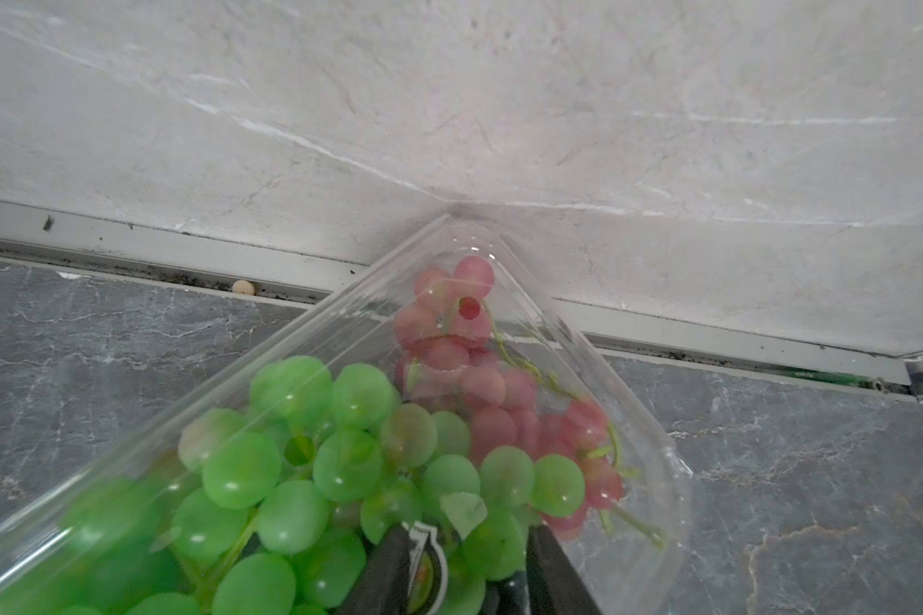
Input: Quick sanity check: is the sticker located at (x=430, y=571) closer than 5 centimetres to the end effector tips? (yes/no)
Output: yes
